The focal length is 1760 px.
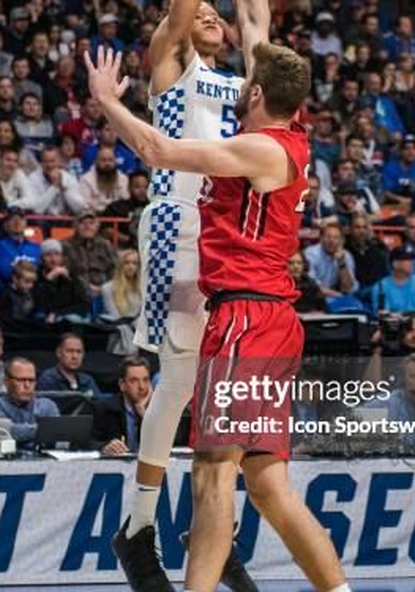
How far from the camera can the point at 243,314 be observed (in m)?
6.75

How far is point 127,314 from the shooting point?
1509 cm

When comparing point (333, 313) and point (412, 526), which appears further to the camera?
point (333, 313)

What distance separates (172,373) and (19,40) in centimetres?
1180

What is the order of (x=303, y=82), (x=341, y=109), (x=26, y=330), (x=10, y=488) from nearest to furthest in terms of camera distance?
(x=303, y=82), (x=10, y=488), (x=26, y=330), (x=341, y=109)

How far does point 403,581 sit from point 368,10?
11.7 m

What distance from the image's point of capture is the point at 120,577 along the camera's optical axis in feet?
37.7

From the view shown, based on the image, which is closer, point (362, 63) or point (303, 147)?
point (303, 147)

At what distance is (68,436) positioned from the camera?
1165 cm

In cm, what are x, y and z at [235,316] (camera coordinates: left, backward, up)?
(-11, -675, -8)

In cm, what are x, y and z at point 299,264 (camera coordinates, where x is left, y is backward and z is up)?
(-79, -1521, 27)

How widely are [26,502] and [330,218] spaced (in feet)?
19.8

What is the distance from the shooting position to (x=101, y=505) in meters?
11.3

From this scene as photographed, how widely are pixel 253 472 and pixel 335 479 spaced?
5096 mm

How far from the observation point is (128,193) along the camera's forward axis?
55.6ft

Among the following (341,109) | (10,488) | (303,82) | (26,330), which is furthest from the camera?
(341,109)

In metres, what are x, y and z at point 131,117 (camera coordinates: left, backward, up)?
(0.27, -6.33, 0.64)

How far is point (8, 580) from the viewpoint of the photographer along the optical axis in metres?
11.3

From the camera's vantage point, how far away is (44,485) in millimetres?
11330

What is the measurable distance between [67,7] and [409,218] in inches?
203

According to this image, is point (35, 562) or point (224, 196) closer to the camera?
point (224, 196)

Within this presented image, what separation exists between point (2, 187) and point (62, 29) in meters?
3.52

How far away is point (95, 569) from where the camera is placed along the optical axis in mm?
11448
